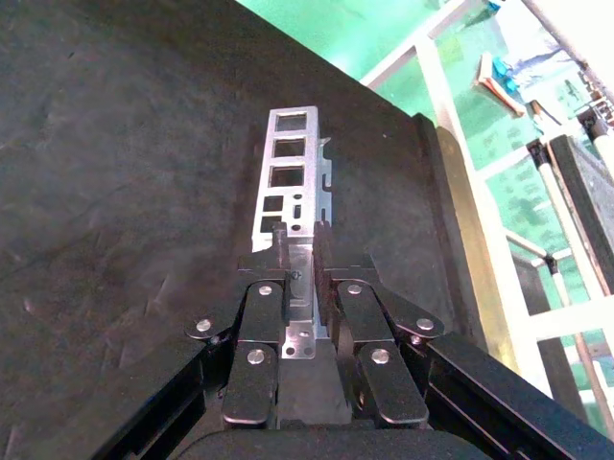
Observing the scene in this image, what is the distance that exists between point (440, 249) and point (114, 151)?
259 mm

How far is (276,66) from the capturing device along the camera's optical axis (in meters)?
0.303

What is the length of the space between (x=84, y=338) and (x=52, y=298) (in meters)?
0.019

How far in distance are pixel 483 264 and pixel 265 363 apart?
31.5cm

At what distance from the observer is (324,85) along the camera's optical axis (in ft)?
1.105

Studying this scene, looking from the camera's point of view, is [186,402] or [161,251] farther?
[161,251]

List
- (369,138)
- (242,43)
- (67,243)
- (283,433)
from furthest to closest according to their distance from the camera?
(369,138)
(242,43)
(67,243)
(283,433)

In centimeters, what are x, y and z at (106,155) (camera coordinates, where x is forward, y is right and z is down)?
(18.5, -9.2, -3.4)

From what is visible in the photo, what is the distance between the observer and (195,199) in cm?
20.9

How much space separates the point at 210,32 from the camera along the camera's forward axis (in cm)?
27.0

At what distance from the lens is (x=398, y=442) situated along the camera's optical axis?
2.72 inches

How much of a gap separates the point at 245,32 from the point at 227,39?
0.023 m

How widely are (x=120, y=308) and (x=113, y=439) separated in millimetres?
100

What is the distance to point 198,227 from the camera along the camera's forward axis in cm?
20.3

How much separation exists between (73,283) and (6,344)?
3.1 centimetres

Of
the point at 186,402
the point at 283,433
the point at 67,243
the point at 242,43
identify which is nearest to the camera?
the point at 283,433

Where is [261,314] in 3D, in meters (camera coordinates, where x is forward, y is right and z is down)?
(0.110, -0.012, 0.023)

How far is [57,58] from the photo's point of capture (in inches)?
7.41

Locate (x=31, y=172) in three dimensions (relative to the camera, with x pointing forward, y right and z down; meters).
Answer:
(0.160, -0.111, -0.024)

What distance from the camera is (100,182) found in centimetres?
17.8

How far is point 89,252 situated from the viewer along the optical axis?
0.163 meters

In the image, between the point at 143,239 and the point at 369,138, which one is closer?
the point at 143,239

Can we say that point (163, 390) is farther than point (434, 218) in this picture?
No
